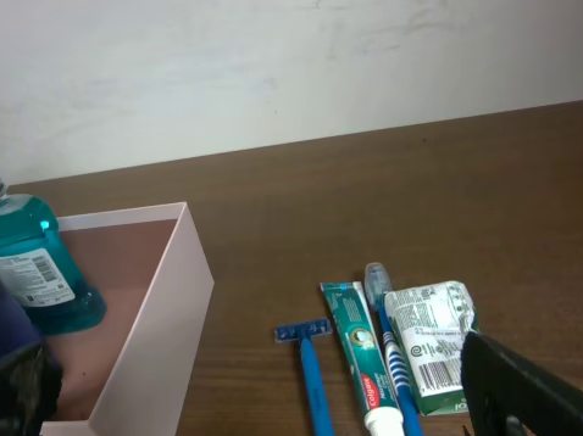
If the toothpaste tube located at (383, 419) is towed to the right on screen, is it being pulled toward the teal bottle located at (6, 227)?
=> no
If the toothpaste tube slid into the teal bottle located at (6, 227), which way would the teal bottle located at (6, 227) get knocked from the camera's view, left or right?
=> left
If y coordinates were measured upward from the bottom edge of the photo, which of the toothpaste tube or the teal bottle located at (6, 227) would have the smaller y?
=> the toothpaste tube
